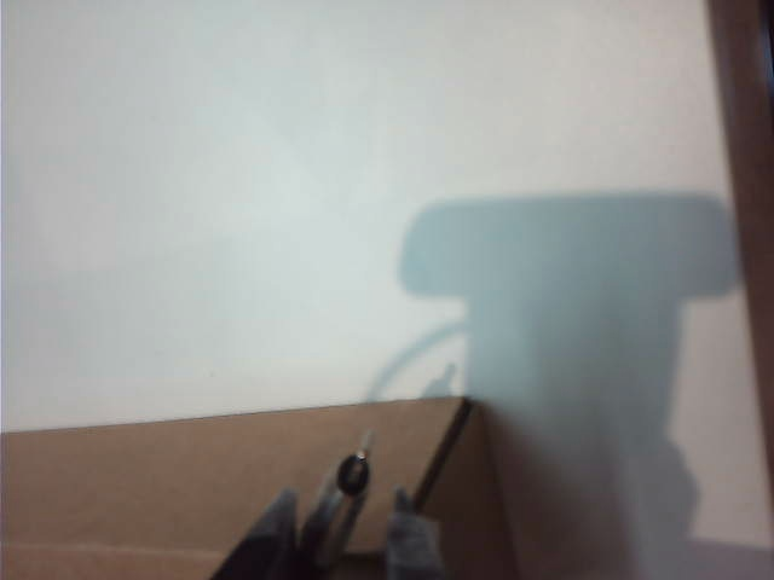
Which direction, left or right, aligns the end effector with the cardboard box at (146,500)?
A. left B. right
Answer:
A. left
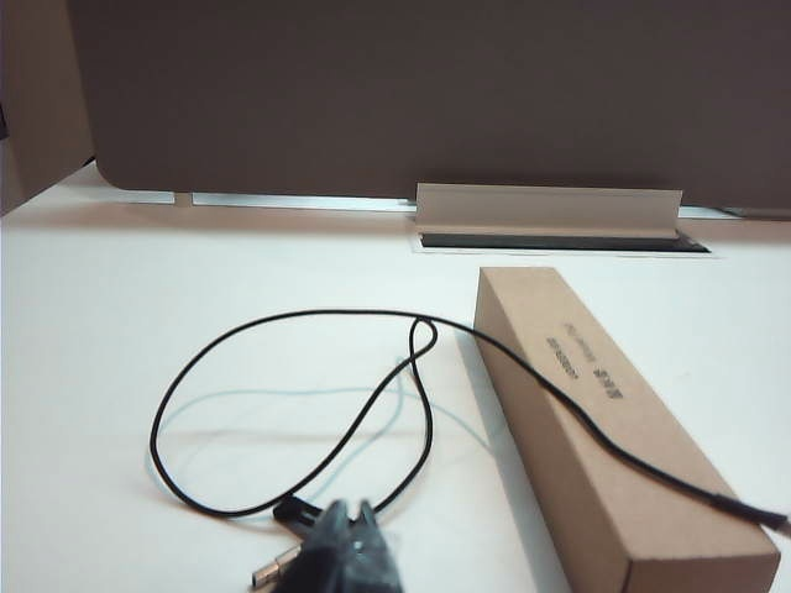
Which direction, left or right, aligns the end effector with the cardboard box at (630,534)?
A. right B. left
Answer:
A. right
